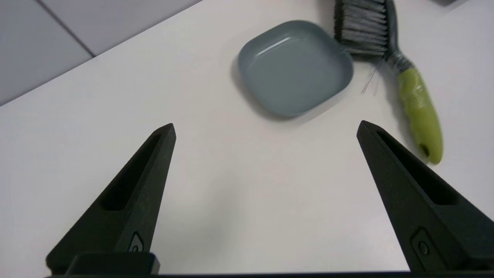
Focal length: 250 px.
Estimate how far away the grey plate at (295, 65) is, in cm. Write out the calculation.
True size ≈ 13.6 cm
Opposite edges: (251, 91), (336, 42)
Size in the image = √((336 - 251)² + (91 - 42)²) = 98 px
Depth = focal length × true size / size in the image = 250 × 13.6 / 98 = 34.7 cm
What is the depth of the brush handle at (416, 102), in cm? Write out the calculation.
True size ≈ 11.7 cm
Opposite edges: (406, 69), (437, 163)
Size in the image = √((437 - 406)² + (163 - 69)²) = 99 px
Depth = focal length × true size / size in the image = 250 × 11.7 / 99 = 29.5 cm
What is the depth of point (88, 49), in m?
0.385
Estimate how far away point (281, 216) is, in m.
0.283
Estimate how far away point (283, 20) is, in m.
0.390
